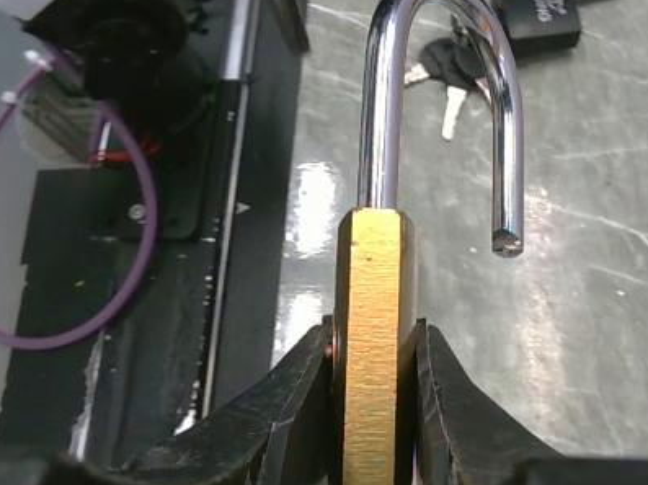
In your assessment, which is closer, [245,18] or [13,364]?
[13,364]

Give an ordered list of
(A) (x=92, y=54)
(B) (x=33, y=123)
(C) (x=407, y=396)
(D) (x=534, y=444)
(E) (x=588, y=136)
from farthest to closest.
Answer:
(B) (x=33, y=123)
(E) (x=588, y=136)
(A) (x=92, y=54)
(C) (x=407, y=396)
(D) (x=534, y=444)

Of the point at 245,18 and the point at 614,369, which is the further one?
the point at 245,18

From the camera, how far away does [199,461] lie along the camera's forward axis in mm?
75

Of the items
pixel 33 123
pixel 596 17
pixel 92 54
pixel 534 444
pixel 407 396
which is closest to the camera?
pixel 534 444

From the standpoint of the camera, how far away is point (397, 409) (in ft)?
0.30

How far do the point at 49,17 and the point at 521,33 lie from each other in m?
0.27

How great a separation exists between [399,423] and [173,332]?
0.33 metres

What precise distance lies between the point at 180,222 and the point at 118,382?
103 mm

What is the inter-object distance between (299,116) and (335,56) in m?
0.05

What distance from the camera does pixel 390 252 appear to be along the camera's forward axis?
11.4 centimetres

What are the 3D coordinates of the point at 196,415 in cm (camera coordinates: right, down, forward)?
(-7.3, 10.1, 38.0)

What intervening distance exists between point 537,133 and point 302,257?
0.554 ft

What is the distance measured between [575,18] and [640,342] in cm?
20.6

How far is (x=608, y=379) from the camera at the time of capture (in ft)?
1.13

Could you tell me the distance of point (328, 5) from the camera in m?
0.46

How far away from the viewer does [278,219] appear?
0.42m

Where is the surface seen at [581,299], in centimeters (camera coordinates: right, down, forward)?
(15.1, 3.3, 36.1)

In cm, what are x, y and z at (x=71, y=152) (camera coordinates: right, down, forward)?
(-16.7, -5.9, 44.9)

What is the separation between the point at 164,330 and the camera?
398mm

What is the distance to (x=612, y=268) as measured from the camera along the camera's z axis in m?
0.36

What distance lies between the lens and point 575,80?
409 mm
